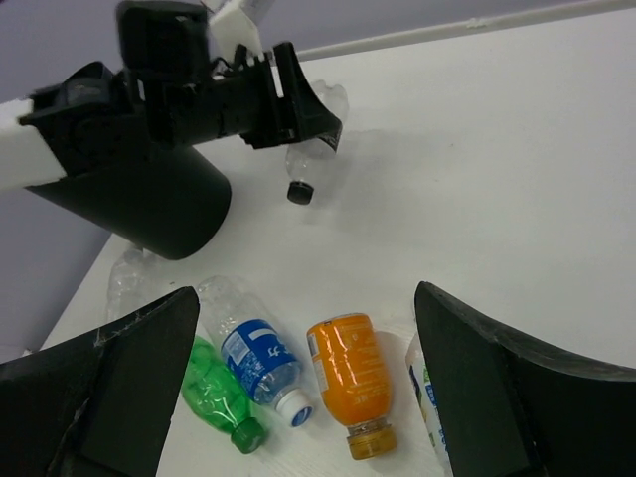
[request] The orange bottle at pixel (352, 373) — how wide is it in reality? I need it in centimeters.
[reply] Something like 5.9 centimeters.
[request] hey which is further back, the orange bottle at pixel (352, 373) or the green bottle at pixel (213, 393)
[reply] The green bottle sits farther back.
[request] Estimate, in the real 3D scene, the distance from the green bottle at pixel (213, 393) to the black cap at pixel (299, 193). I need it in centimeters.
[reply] Just about 24.5 centimeters.
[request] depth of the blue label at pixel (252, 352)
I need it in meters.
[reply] Its depth is about 0.395 meters.
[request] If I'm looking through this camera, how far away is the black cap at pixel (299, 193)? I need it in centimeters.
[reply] I'd estimate 47.4 centimeters.
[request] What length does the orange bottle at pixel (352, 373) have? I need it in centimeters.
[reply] It's about 11.5 centimeters long.
